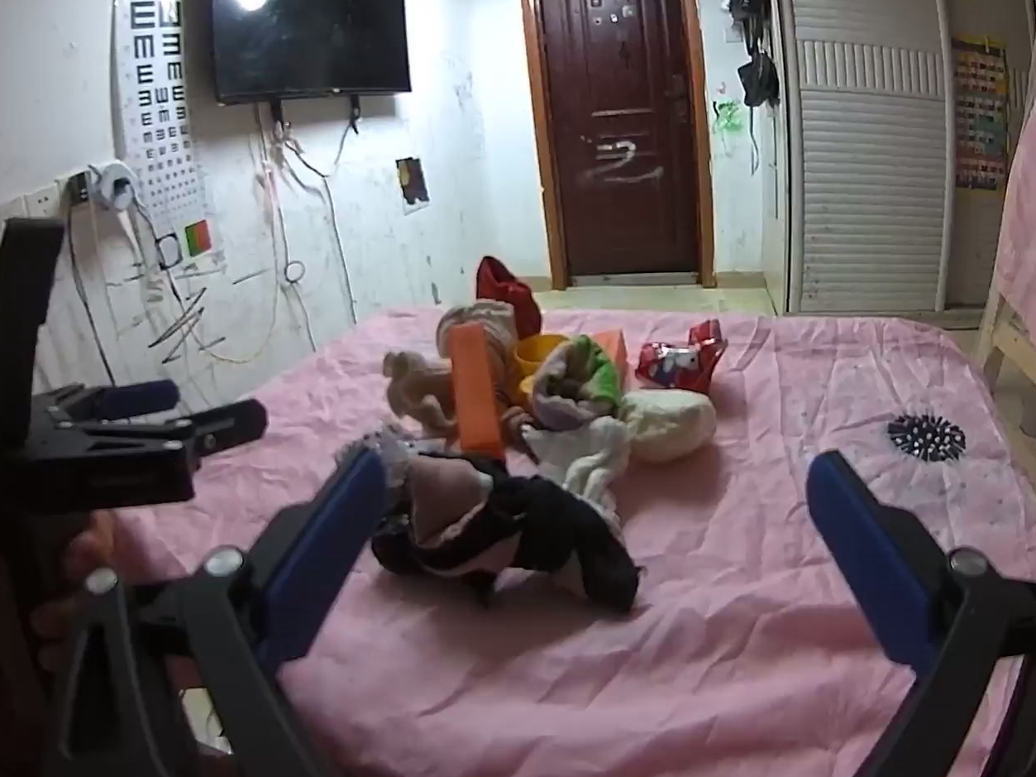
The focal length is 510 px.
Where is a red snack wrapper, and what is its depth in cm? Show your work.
Position in the image: (666, 365)
Edge pixels: (641, 346), (719, 357)
Size in the image = √((719 − 641)² + (357 − 346)²) = 79 px
Physical size ≈ 5.5 cm
Distance = focal length × physical size ÷ size in the image = 510 × 5.5 ÷ 79 = 35.5 cm
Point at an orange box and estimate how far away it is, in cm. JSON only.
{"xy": [472, 380], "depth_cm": 29.8}
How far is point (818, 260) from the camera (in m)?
1.983
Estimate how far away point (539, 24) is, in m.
2.394
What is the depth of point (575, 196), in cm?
275.0
